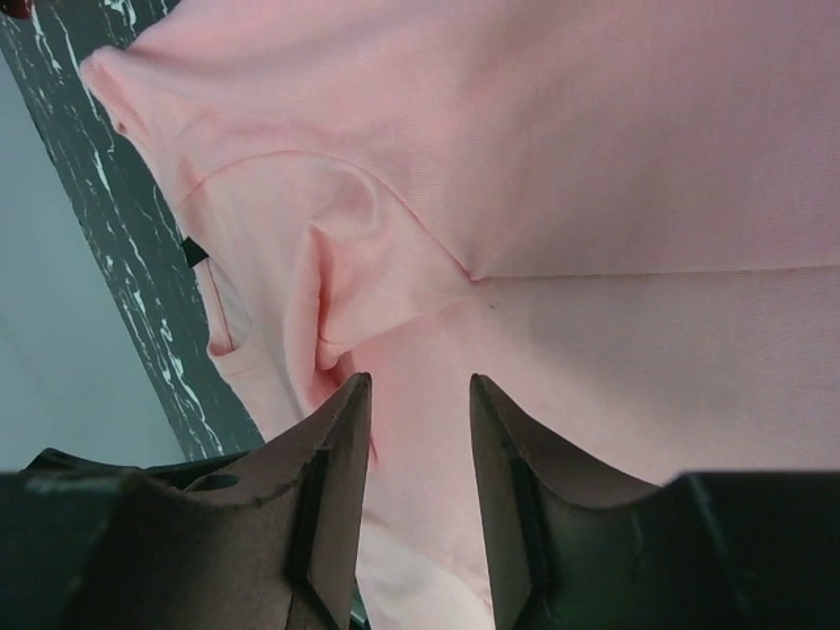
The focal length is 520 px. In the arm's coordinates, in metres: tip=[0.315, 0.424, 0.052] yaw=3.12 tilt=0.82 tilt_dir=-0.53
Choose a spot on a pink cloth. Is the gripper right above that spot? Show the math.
Pink cloth: at (572, 202)
Going straight down, the gripper lands at: (493, 340)
Error right in the picture: about 0.023 m
Error up in the picture: about 0.052 m
Picture right, in the arm's axes = (cos(yaw), sin(yaw)) = (cos(3.12), sin(3.12)) = (-1.000, 0.022)
Picture up, in the arm's axes = (-sin(yaw), cos(yaw)) = (-0.022, -1.000)
Move = error right * picture right + error up * picture up = 0.023 * (-1.000, 0.022) + 0.052 * (-0.022, -1.000) = (-0.024, -0.051) m
New position = tip + move = (0.315, 0.424) + (-0.024, -0.051) = (0.291, 0.373) m
Distance to move = sqrt((-0.024)^2 + (-0.051)^2) = 0.056 m
Lined up (within 0.02 m)? 0.056 >= 0.02, so no
